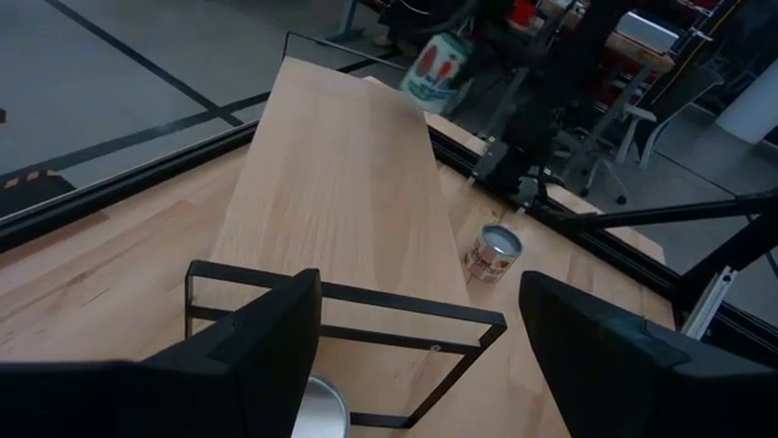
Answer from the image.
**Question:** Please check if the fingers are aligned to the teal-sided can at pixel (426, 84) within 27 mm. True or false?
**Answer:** false

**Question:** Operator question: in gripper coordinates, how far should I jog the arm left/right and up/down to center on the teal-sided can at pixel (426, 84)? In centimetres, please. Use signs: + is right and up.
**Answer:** (2.9, 5.0)

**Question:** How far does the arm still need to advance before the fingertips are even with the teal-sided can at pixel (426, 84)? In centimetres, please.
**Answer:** 40.2

